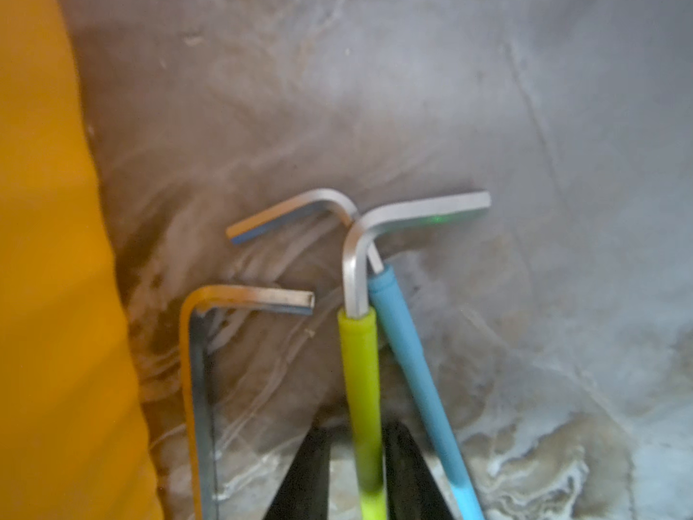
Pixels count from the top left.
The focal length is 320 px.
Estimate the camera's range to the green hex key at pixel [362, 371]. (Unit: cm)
7.6 centimetres

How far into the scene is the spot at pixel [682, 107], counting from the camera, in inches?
2.4 inches

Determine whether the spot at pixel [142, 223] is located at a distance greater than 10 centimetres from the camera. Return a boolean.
false

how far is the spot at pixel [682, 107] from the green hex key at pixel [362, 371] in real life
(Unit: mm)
84 millimetres

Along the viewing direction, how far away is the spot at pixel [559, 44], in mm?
59 millimetres

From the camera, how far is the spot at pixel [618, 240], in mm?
72 millimetres

